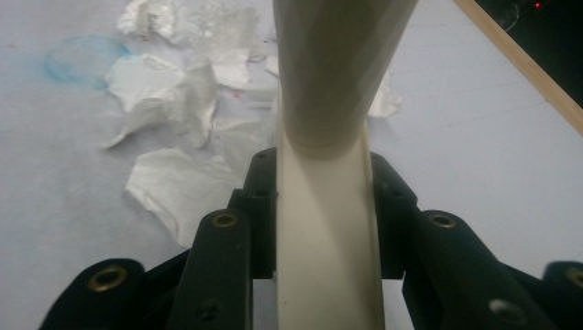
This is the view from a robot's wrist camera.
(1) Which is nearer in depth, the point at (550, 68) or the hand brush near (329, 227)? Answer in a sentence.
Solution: The hand brush near (329, 227) is in front.
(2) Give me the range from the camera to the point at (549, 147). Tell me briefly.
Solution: 263 mm or so.
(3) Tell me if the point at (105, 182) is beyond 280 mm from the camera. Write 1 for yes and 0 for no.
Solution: 0
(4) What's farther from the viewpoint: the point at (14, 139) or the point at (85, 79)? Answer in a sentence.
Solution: That's the point at (85, 79).
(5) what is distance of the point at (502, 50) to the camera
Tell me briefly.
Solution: About 373 mm.
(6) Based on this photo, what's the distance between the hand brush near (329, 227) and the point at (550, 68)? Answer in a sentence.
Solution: I'd say 1833 mm.
